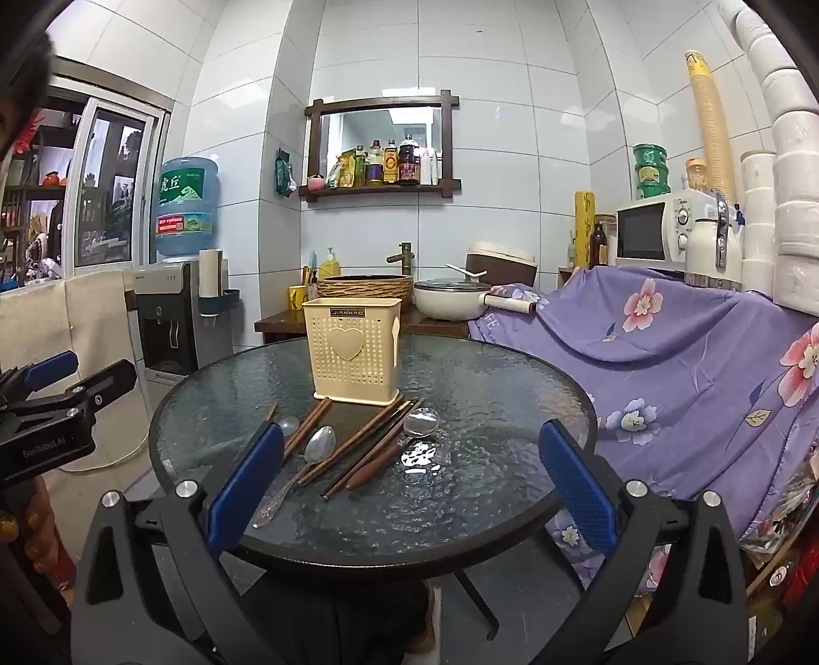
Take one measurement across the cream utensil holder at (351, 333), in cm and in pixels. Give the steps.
Physical size ≈ 13.6 cm
Opposite edges: (309, 350), (397, 351)
Apparent size = √((397 - 309)² + (351 - 350)²) = 88 px
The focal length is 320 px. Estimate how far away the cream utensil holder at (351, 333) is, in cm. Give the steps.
Depth = focal length × physical size / apparent size = 320 × 13.6 / 88 = 49.5 cm
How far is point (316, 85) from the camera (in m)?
1.283
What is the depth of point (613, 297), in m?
0.868
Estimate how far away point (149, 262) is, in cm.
99.2
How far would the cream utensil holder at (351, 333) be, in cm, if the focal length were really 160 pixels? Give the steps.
Depth = focal length × physical size / apparent size = 160 × 13.6 / 88 = 24.7 cm
